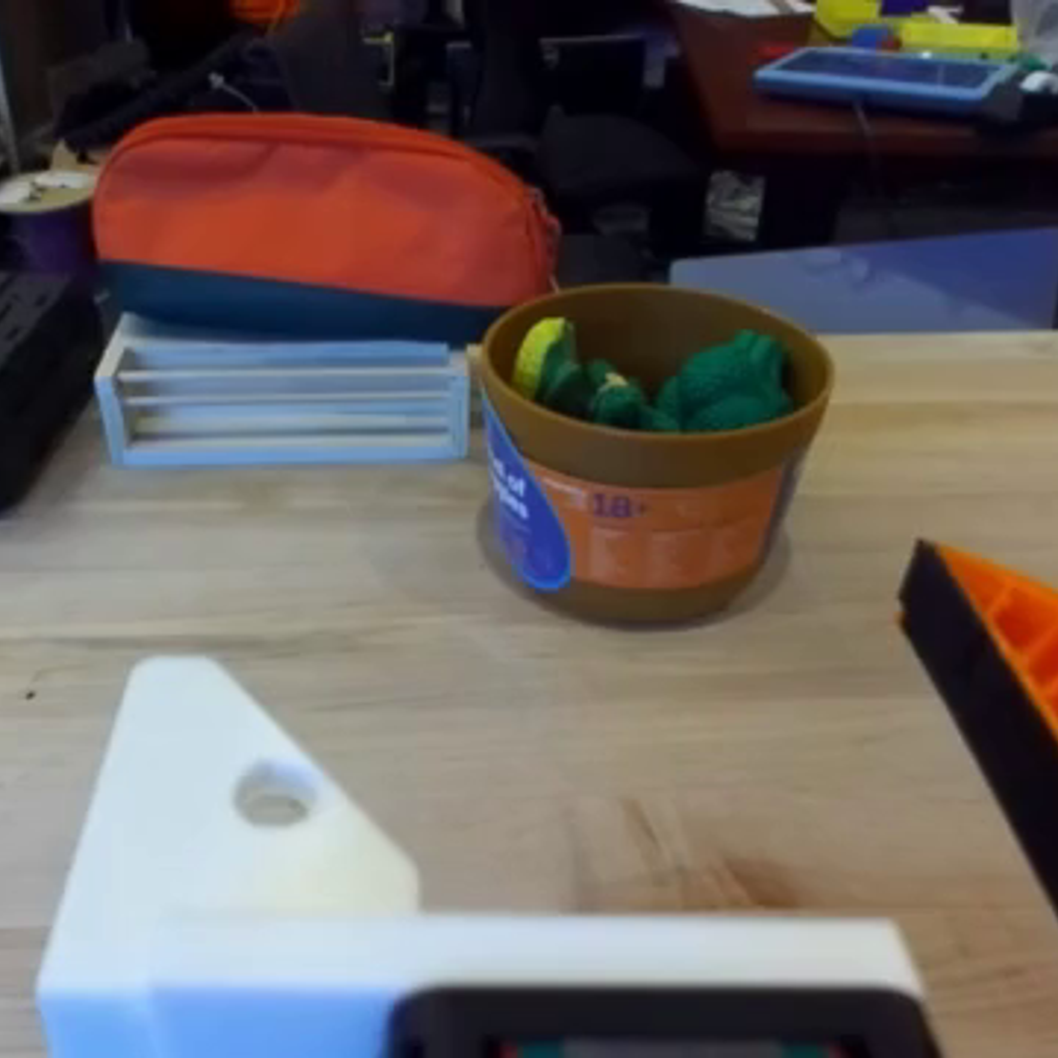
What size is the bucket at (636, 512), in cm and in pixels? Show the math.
Actual span ≈ 12.0 cm
Opposite edges: (489, 454), (803, 454)
Span in pixels = 803 − 489 = 314 px
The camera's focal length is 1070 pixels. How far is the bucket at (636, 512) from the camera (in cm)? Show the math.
Distance from the camera = focal length × actual span ÷ span in pixels = 1070 × 12.0 ÷ 314 = 40.9 cm
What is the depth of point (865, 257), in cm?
157.5
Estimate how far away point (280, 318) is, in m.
0.545
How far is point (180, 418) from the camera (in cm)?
55.2
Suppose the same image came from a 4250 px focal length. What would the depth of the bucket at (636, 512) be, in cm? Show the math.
Distance from the camera = focal length × actual span ÷ span in pixels = 4250 × 12.0 ÷ 314 = 162.4 cm
